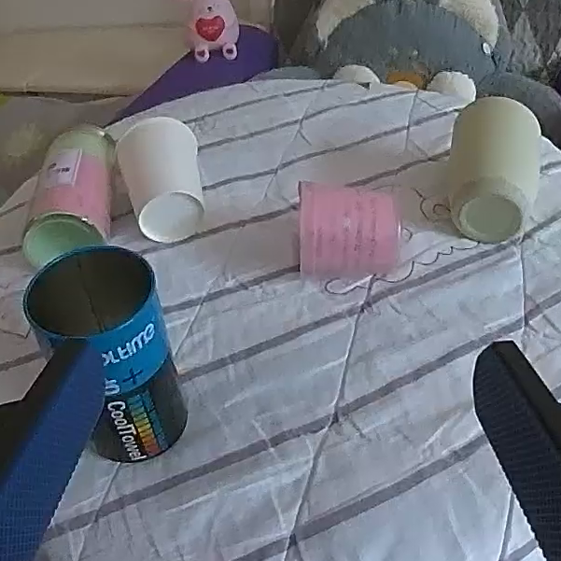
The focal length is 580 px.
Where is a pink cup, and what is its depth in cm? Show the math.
Location: (349, 230)
Endpoints: (298, 230), (400, 234)
Apparent size = √((400 - 298)² + (234 - 230)²) = 102 px
Physical size ≈ 6.6 cm
Depth = focal length × physical size / apparent size = 580 × 6.6 / 102 = 37.5 cm
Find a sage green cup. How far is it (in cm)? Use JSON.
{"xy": [494, 172], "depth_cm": 39.0}
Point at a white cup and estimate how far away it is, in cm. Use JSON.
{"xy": [162, 181], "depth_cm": 42.5}
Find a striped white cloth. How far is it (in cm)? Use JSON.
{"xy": [372, 428], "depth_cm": 29.5}
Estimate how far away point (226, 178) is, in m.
0.51
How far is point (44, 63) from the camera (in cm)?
149.4
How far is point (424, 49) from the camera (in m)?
1.01
